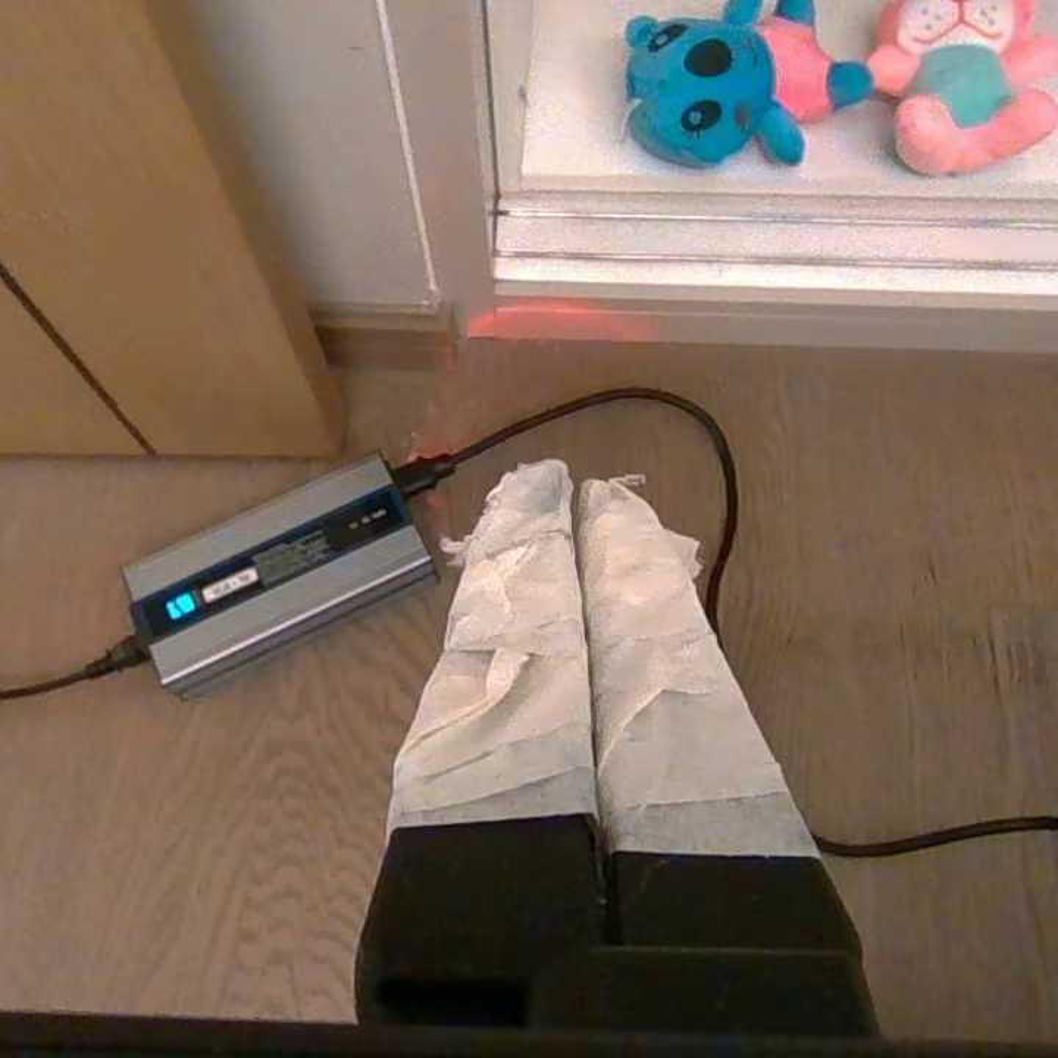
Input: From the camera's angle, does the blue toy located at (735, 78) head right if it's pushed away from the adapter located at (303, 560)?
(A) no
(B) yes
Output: B
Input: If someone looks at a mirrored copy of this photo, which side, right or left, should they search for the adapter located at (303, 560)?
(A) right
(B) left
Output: A
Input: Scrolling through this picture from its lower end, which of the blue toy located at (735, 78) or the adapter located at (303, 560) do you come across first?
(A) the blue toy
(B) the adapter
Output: B
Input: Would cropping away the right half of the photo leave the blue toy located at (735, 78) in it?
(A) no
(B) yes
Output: A
